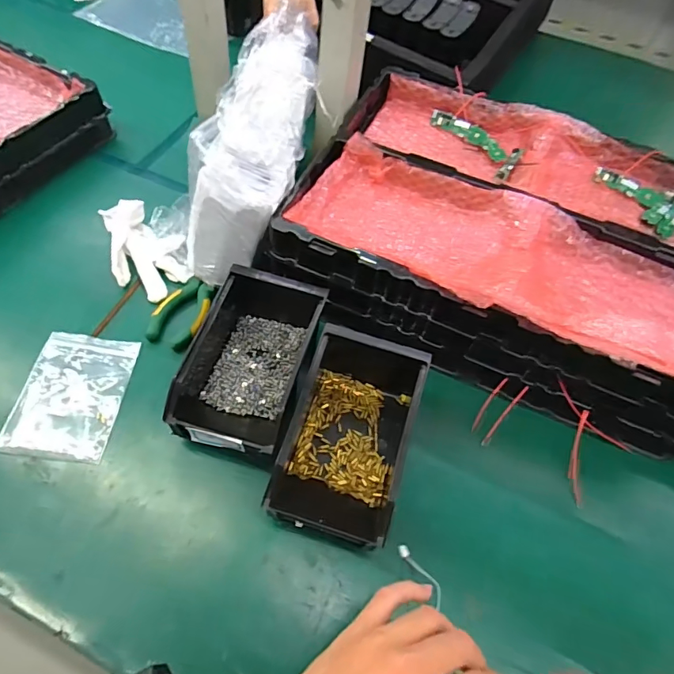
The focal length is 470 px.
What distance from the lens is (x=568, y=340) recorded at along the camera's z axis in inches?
16.22

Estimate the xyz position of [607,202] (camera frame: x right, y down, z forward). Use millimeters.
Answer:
(327, -163, 567)

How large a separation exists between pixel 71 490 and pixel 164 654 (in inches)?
6.30

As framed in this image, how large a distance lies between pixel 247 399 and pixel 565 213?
1.267 ft

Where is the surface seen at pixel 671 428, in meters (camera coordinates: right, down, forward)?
(0.320, 0.088, 0.449)

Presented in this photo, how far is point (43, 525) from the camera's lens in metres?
0.398

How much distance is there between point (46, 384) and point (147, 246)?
18.7 cm

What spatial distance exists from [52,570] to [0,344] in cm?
23.6

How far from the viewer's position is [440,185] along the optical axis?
53.0 centimetres

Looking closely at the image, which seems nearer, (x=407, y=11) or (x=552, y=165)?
(x=552, y=165)

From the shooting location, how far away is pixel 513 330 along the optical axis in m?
0.433

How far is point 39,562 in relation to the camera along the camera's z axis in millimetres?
383

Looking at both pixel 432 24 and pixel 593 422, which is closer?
pixel 593 422

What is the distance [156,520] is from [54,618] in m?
0.096

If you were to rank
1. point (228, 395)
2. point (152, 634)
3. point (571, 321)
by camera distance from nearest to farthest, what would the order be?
1. point (152, 634)
2. point (571, 321)
3. point (228, 395)

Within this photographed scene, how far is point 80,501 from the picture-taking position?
0.412 metres

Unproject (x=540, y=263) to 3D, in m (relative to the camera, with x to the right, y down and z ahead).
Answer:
(0.211, -0.076, 0.485)

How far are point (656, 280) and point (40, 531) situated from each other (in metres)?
0.641

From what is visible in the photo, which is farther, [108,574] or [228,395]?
[228,395]

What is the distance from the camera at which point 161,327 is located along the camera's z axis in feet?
1.667

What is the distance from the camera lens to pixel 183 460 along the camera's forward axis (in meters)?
0.441

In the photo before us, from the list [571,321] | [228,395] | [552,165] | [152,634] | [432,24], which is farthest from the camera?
[432,24]

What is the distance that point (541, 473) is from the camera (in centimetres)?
46.1
